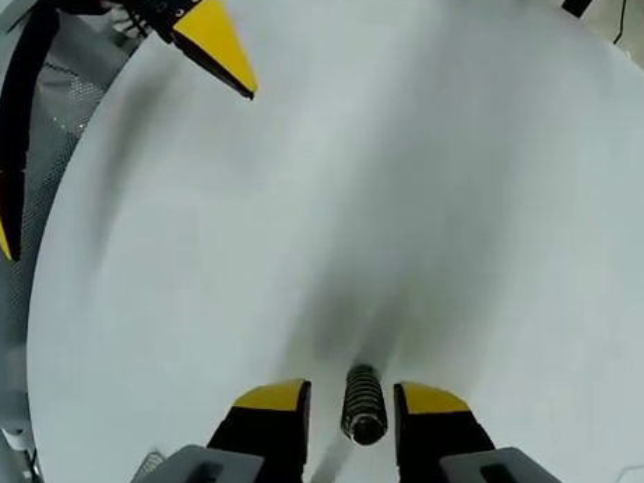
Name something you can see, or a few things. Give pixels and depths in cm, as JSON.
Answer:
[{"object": "table", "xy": [446, 165], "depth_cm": 14.5}, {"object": "spring", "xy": [363, 406], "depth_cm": 8.3}]

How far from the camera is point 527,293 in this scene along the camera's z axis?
128 mm

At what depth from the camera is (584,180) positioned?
0.438 ft

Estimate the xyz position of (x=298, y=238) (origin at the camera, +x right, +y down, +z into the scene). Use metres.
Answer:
(-0.012, -0.002, 0.147)

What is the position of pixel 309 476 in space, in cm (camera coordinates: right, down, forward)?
(-1.0, 12.7, 12.3)

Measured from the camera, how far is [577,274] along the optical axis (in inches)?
4.92

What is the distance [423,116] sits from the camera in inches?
5.99

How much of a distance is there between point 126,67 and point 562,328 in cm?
39.3

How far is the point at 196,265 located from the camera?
0.151m

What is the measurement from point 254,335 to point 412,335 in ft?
0.256

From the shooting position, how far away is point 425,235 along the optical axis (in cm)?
14.0

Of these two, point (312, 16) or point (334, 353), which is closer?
point (334, 353)

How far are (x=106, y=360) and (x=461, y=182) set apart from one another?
0.246 m

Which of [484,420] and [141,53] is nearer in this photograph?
[484,420]

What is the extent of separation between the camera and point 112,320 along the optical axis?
153 mm

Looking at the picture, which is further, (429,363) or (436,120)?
(436,120)

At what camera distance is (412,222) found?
142 millimetres

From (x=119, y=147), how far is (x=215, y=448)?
21.0 cm
